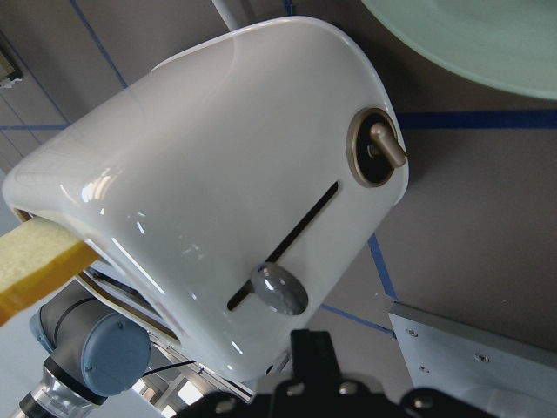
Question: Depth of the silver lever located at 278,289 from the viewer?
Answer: 14 centimeters

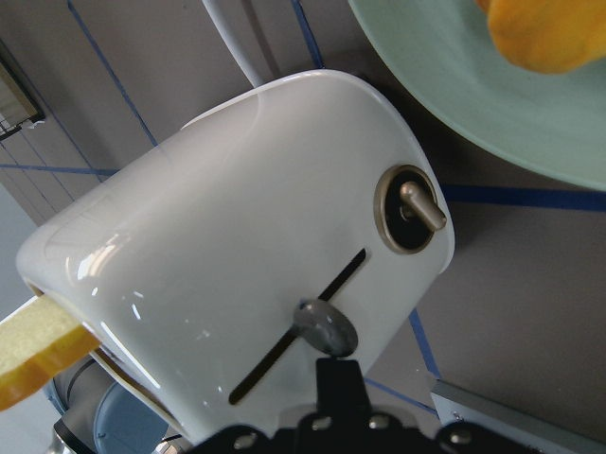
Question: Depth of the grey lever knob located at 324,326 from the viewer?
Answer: 16 centimeters

